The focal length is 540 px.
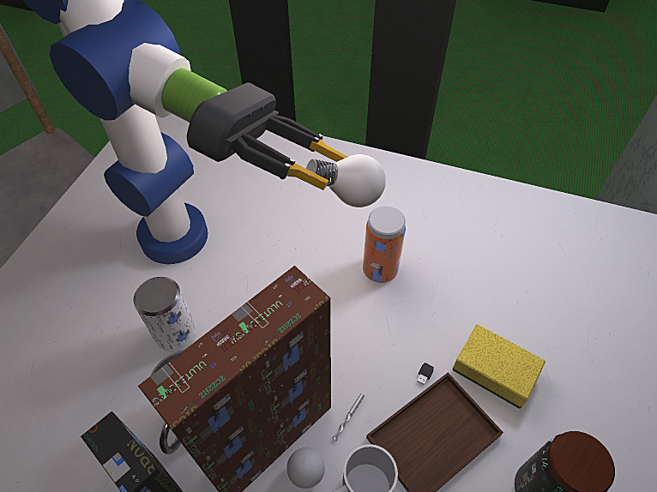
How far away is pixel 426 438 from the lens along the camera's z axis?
2.497 ft

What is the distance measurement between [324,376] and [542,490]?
289 mm

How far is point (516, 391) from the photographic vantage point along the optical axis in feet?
2.506

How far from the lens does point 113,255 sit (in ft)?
3.135

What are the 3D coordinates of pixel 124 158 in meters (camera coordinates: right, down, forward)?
(-0.292, -0.126, 0.769)

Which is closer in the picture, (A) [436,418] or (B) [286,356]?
(B) [286,356]

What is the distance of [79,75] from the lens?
0.560 meters

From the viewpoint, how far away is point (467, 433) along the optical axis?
765 millimetres

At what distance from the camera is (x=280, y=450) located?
28.97 inches

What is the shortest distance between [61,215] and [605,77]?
2475 millimetres

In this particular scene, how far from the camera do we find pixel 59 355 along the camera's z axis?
2.761ft

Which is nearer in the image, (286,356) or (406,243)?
(286,356)

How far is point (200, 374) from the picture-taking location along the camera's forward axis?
48.8cm

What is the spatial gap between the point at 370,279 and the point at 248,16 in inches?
55.27

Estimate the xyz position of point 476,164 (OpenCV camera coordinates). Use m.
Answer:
(0.606, -0.335, 2.204)

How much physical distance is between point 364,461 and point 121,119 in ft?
1.841

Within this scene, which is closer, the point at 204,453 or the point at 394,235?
the point at 204,453
